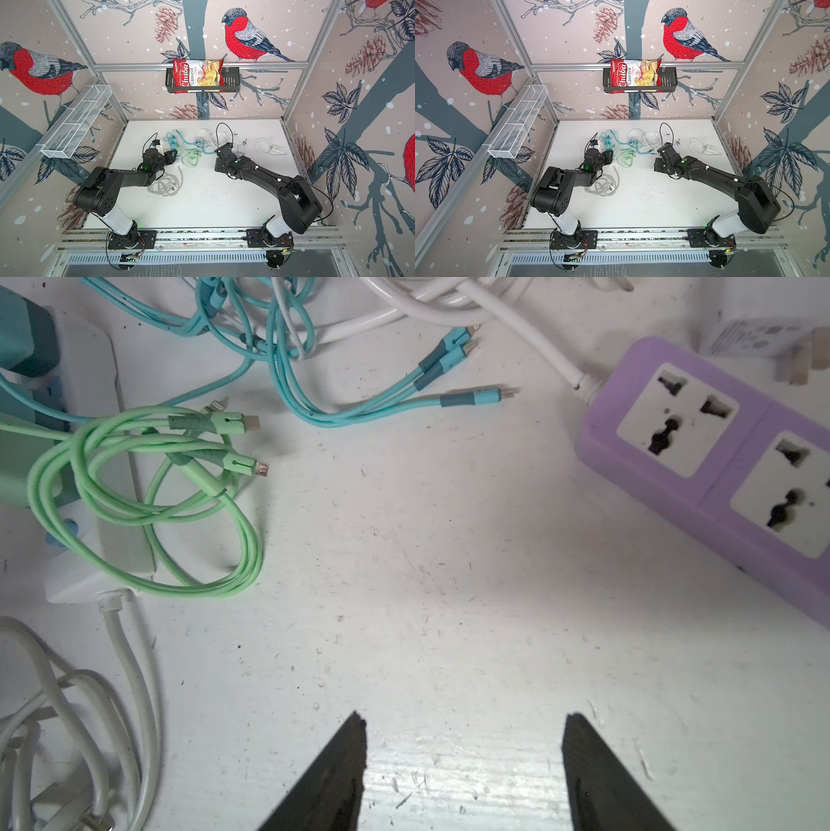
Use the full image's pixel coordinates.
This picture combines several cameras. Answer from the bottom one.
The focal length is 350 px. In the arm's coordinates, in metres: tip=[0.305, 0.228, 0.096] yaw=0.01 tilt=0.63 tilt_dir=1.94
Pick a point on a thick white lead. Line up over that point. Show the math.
Thick white lead: at (128, 657)
Spot straight below the gripper: (504, 658)
Error right in the picture ≈ -0.245 m
Error up in the picture ≈ -0.011 m
Picture right, in the arm's axes = (cos(yaw), sin(yaw)) = (cos(0.01), sin(0.01)) = (1.000, 0.010)
Picture up, in the arm's axes = (-sin(yaw), cos(yaw)) = (-0.010, 1.000)
Move = error right × picture right + error up × picture up = -0.245 × (1.000, 0.010) + (-0.011) × (-0.010, 1.000) = (-0.245, -0.013) m
Target = tip + move = (0.305, 0.228) + (-0.245, -0.013) = (0.060, 0.215) m
Length of the move = √((-0.245)² + (-0.013)²) = 0.245 m
Lined up before moving (within 0.02 m)? 0.245 ≥ 0.02, so no
